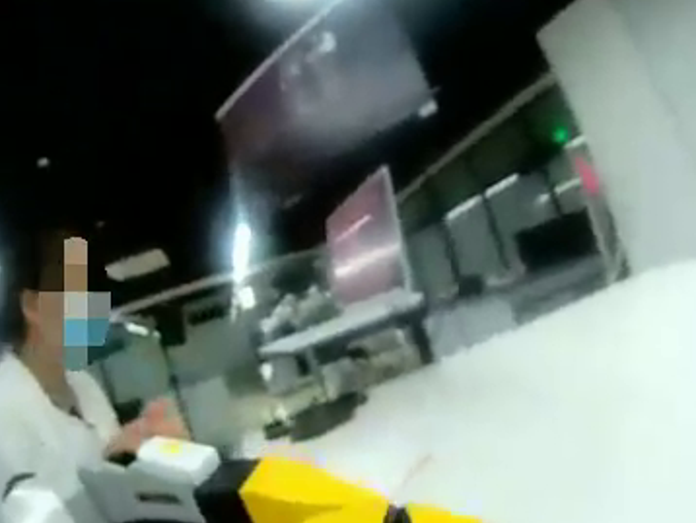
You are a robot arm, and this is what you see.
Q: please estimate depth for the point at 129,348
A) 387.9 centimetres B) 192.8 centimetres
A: A) 387.9 centimetres
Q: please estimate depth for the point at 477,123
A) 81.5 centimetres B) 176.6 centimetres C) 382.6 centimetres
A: C) 382.6 centimetres
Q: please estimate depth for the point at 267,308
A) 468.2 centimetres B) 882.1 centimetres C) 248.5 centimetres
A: A) 468.2 centimetres
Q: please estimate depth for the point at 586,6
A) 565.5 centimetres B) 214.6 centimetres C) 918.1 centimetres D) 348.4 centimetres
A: B) 214.6 centimetres
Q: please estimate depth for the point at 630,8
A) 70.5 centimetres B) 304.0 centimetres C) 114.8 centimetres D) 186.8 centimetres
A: D) 186.8 centimetres
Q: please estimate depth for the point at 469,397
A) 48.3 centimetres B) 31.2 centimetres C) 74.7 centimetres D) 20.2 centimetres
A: A) 48.3 centimetres
